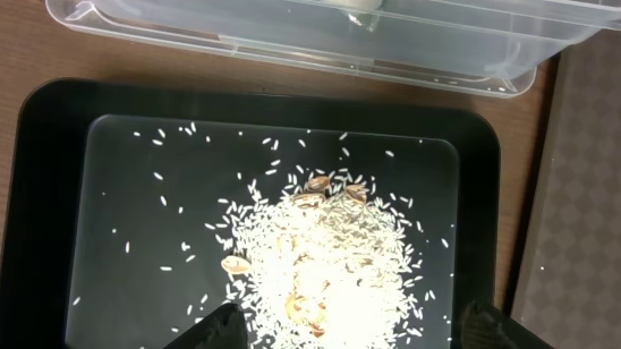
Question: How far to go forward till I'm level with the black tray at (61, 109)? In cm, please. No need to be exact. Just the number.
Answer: 14

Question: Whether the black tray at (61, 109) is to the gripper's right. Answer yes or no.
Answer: no

